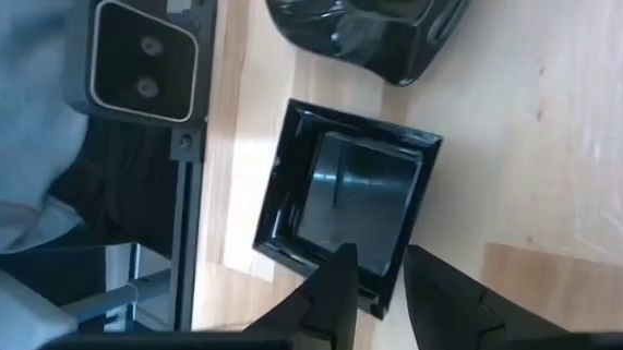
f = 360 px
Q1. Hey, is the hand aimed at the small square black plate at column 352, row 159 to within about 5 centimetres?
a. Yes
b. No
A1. a

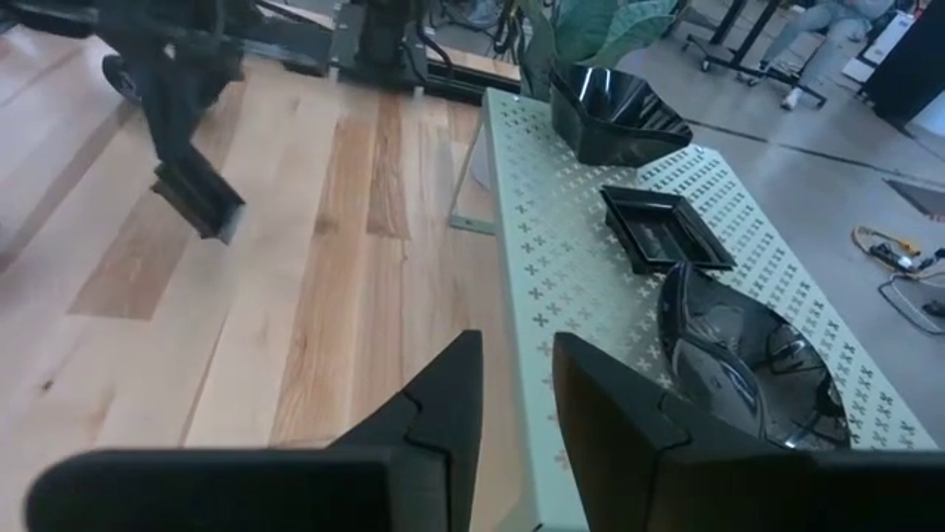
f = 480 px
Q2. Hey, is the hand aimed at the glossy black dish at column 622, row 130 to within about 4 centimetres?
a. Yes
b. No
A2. b

